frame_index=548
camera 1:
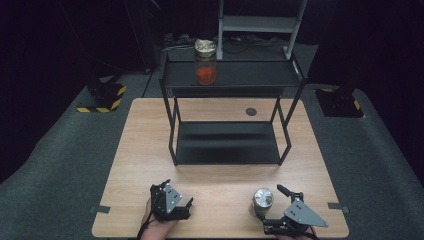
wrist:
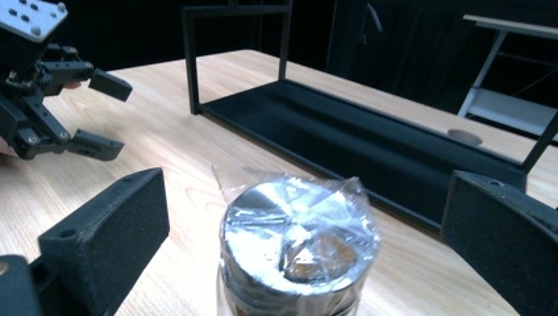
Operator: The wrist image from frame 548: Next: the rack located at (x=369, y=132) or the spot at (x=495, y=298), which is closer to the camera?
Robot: The spot at (x=495, y=298)
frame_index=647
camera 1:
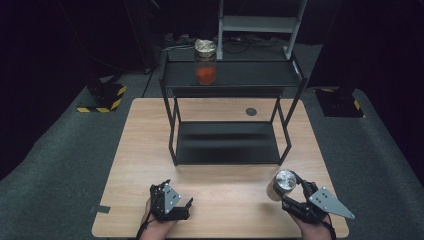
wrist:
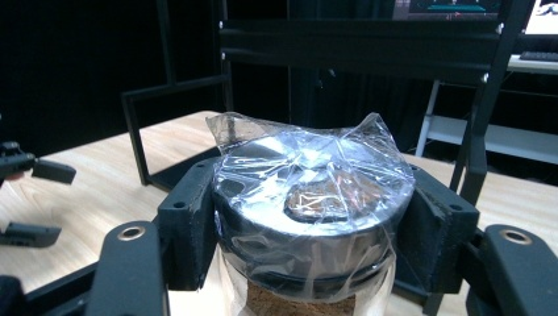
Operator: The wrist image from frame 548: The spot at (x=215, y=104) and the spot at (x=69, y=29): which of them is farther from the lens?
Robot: The spot at (x=69, y=29)
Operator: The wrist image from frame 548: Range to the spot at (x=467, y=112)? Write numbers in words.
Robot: One hundred fifty-six centimetres
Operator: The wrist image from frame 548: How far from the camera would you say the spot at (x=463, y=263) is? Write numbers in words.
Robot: Twenty-one centimetres
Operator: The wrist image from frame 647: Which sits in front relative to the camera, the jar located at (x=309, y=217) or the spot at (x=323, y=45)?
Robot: The jar located at (x=309, y=217)
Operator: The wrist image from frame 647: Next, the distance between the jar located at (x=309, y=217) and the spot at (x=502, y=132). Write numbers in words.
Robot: One hundred seventy-eight centimetres
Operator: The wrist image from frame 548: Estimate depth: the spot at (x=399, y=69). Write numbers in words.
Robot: Two hundred seven centimetres
